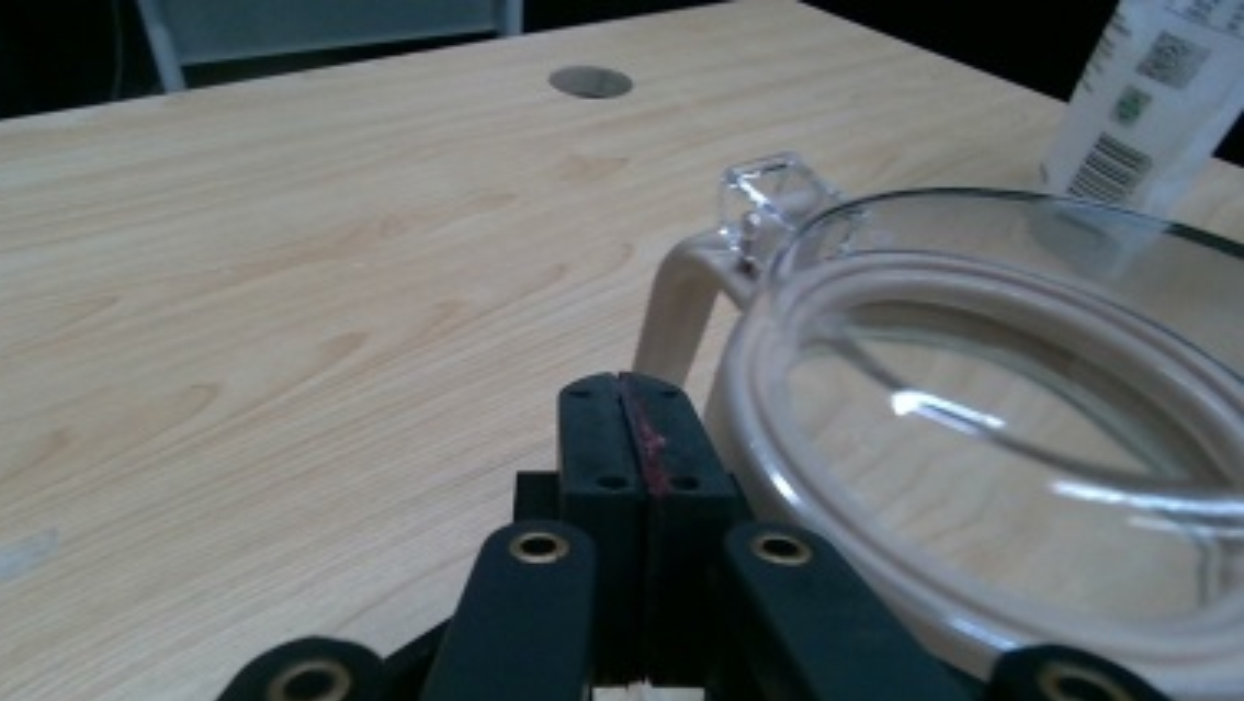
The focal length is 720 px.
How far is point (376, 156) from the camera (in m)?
0.338
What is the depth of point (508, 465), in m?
0.209
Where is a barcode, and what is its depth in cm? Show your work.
Location: (1114, 169)
Endpoints: (1087, 161), (1132, 189)
Size in the image = √((1132 - 1087)² + (189 - 161)²) = 53 px
True size ≈ 2.1 cm
Distance = focal length · true size / size in the image = 720 · 2.1 / 53 = 28.5 cm
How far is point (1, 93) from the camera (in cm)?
121.9
